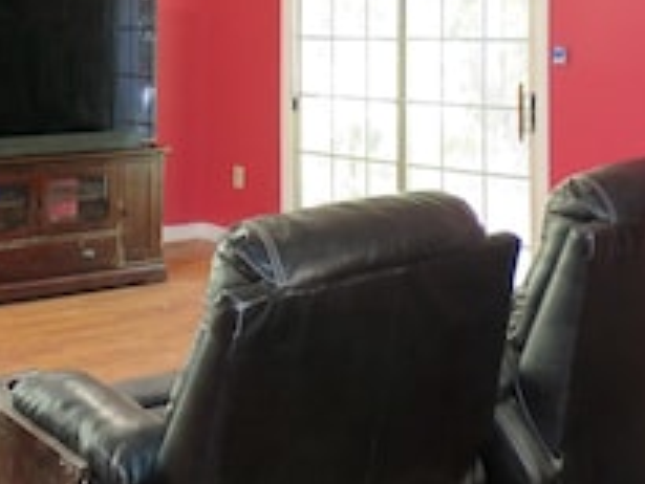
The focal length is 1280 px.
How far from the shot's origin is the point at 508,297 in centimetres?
253

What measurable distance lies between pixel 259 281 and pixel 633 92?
3.88 metres

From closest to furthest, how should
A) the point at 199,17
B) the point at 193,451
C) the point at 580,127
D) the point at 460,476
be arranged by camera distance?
the point at 193,451 → the point at 460,476 → the point at 580,127 → the point at 199,17

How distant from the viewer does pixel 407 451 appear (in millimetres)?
2441

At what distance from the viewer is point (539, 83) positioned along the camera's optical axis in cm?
598

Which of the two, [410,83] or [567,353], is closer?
[567,353]

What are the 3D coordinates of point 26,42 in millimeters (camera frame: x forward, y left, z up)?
(6564, 1501, 1016)

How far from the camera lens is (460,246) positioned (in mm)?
2352

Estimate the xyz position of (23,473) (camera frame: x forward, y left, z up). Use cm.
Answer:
(230, 53, -41)

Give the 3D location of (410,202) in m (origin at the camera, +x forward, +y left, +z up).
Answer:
(2.33, -0.16, 0.07)

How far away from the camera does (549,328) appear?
2810 millimetres

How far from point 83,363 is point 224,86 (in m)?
2.99

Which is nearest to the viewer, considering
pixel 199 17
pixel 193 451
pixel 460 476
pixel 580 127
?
pixel 193 451

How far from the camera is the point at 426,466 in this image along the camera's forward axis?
251cm

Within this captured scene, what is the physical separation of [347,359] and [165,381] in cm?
75

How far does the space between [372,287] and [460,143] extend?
4362 mm

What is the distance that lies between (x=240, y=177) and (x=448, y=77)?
69.6 inches

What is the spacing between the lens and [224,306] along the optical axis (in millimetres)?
2059

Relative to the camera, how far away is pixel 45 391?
2459 mm

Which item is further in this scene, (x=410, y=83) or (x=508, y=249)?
(x=410, y=83)

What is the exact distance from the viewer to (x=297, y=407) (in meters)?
2.18

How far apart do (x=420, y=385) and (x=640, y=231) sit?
704mm

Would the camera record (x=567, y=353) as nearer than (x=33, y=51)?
Yes
